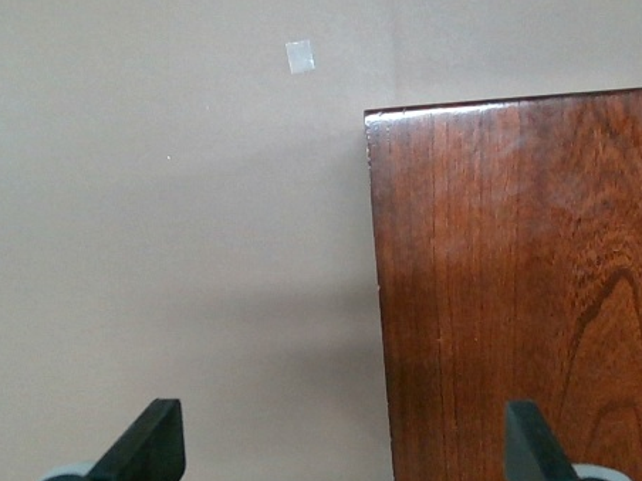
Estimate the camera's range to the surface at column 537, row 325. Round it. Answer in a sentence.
By my estimate, the surface at column 537, row 325 is 14 inches from the camera.
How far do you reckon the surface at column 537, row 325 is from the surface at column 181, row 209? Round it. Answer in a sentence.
The actual distance between the surface at column 537, row 325 and the surface at column 181, row 209 is close to 14 inches.
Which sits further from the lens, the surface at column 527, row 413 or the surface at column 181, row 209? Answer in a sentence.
Comparing how far the surface at column 181, row 209 and the surface at column 527, row 413 are from the camera, the farther is the surface at column 181, row 209.
